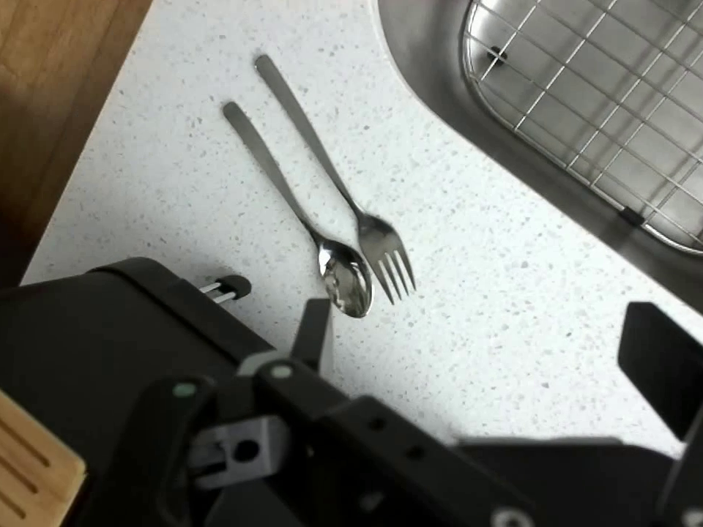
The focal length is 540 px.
(1) Identify whichever of the spot at (501, 55) and the silver fork at (382, 241) lies farther from the camera.
Solution: spot at (501, 55)
(2) So how far away from us is the bottom grid at (635, 110) in this picture (centimetres)?
Solution: 48.1
(3) Report the point-to-point distance between the spot at (556, 323) and the spot at (374, 262). Measure in centimetres.
Solution: 11.8
(4) Need depth of the spot at (408, 401) from the camera. Measure in centimetres.
Solution: 35.7
(5) camera to the silver spoon at (345, 282) distance pls
Measure in centimetres.
Solution: 35.3
(6) What's the camera depth reading for the spot at (374, 262) (centimetres)?
Solution: 34.4
(7) Distance of the spot at (656, 93) from the lens (centimetres)?
Solution: 47.4
(8) what is distance of the spot at (556, 323) to the camera
Measure in centimetres.
Solution: 31.7
